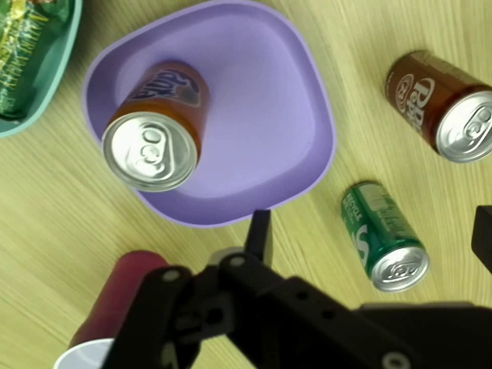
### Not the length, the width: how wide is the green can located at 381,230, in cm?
Roughly 5.3 cm.

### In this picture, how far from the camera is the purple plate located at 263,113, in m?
0.336 m.

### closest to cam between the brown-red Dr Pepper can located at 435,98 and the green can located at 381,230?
Going with the brown-red Dr Pepper can.

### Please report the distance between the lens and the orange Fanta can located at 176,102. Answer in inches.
9.1 in.

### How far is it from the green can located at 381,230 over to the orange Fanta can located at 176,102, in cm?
Somewhere around 20.0 cm.

